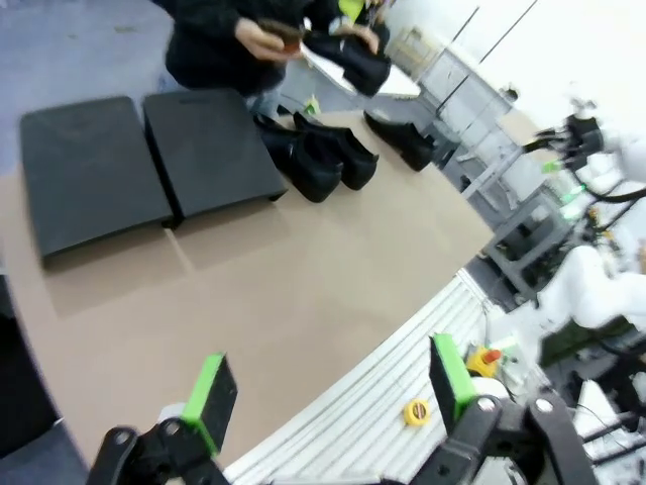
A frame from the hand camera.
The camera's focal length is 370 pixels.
(1) The shoes at (304, 163) from the spot at pixel (490, 147), distance?
(a) 5.724 m
(b) 3.263 m
Solution: b
(2) What's the z-distance of the shoes at (304, 163) from the camera?
(a) 0.380 m
(b) 0.195 m
(c) 1.439 m
(d) 0.740 m
Solution: d
(3) camera-to-spot at pixel (451, 189) minus camera-to-spot at pixel (41, 265)?
(a) 0.717 m
(b) 1.155 m
Solution: a
(4) Find the distance between the stand at (213, 152) and the camera.
(a) 0.613 m
(b) 0.338 m
Solution: a
(5) camera to the spot at pixel (513, 327) distance pls
(a) 0.924 m
(b) 4.303 m
(c) 1.994 m
(d) 9.285 m
Solution: a
(6) Let me check the distance from the stand at (213, 152) to the spot at pixel (41, 265).
(a) 0.161 m
(b) 0.760 m
(c) 0.349 m
(d) 0.074 m
Solution: c
(7) Of the spot at pixel (131, 85) and the spot at pixel (474, 159), which sits deeper in the scene?
(a) the spot at pixel (131, 85)
(b) the spot at pixel (474, 159)
Solution: b
